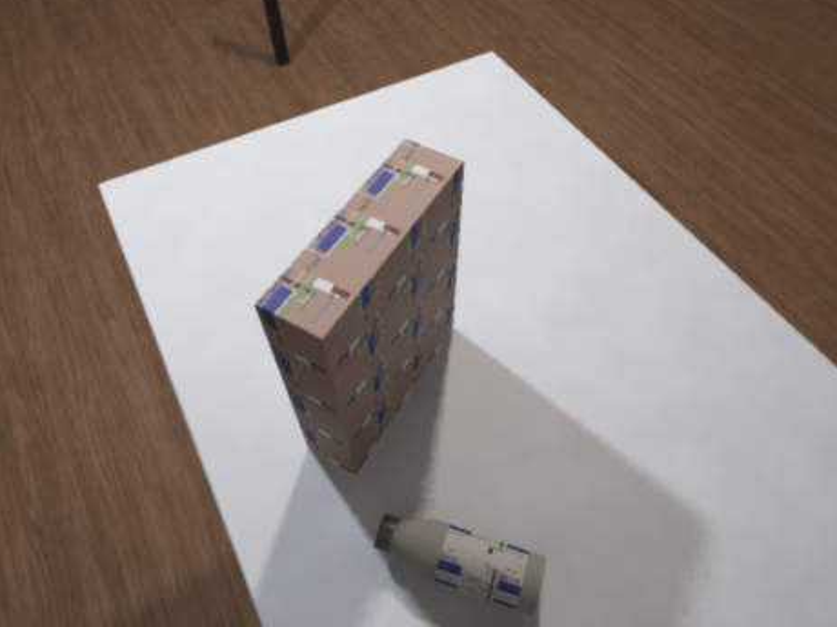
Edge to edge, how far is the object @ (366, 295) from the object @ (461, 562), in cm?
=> 5.4 centimetres
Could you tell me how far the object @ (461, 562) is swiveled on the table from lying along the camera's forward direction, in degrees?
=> 71 degrees
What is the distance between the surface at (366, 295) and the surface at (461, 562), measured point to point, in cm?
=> 24.3 centimetres
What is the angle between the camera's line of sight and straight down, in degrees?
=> 34 degrees
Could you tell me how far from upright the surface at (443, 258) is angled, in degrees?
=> 0 degrees
